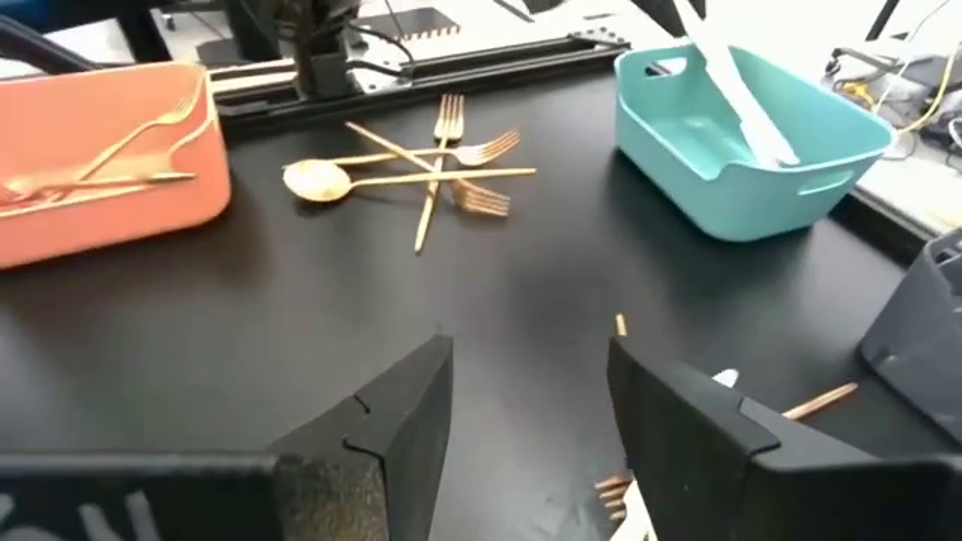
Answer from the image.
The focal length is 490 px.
Prompt: How far must the arm move sideways so the gripper is aligned with the gold spoon located at (319, 182)? Use a full sentence.
Response: Measured sideways from the fingers, the position of the gold spoon located at (319, 182) is 0.16 metres left.

Prompt: How far must the arm move sideways so the gripper is aligned with the fork located at (475, 155)? Use a full sentence.
Response: Measured sideways from the fingers, the position of the fork located at (475, 155) is 0.03 metres left.

Prompt: How far must the arm move sideways so the gripper is aligned with the thin gold handle located at (423, 178)? Use a full sentence.
Response: Measured sideways from the fingers, the position of the thin gold handle located at (423, 178) is 0.07 metres left.

Prompt: Along the gripper's pointing direction, would the thin gold handle located at (423, 178) lie beyond a 0.4 metres advance?
Response: No

Prompt: How far forward of the tool tip is the gold spoon located at (319, 182), along the tool axis? Use a full sentence.
Response: For the fingertips to be even with the gold spoon located at (319, 182), the arm must advance 0.32 metres.

